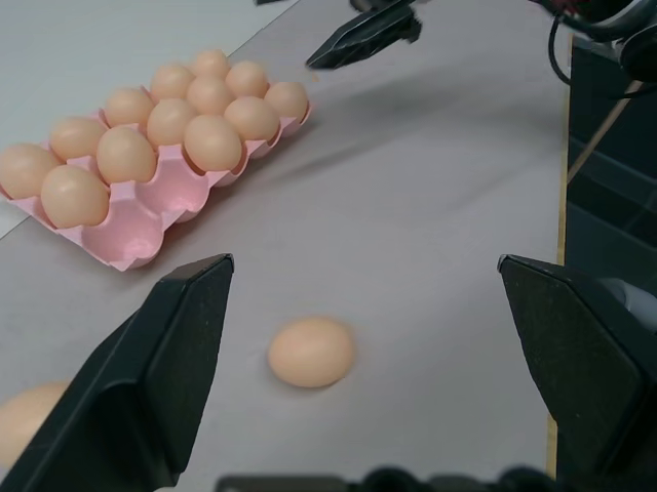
[request] Quick one: depth of the surface at 237,169? (Unit: inches) Answer in a sentence.
[reply] The depth of the surface at 237,169 is 12.1 inches.
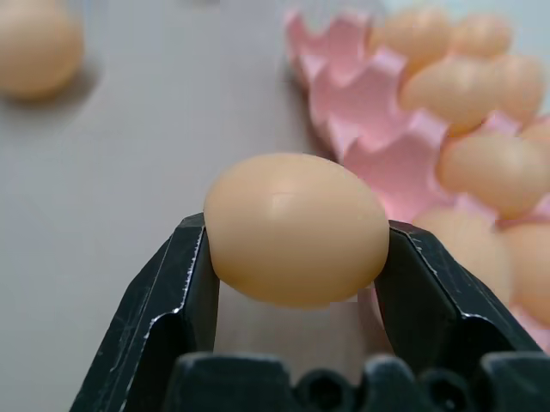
[request] Quick one: depth of the surface at 30,32? (Unit: inches) Answer in a sentence.
[reply] The depth of the surface at 30,32 is 5.3 inches.
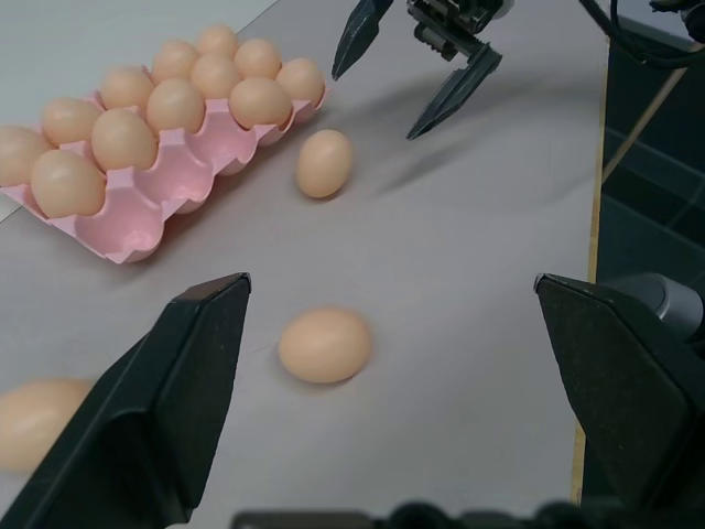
[request] Quick one: depth of the surface at 203,473? (Unit: inches) Answer in a sentence.
[reply] The depth of the surface at 203,473 is 2.9 inches.
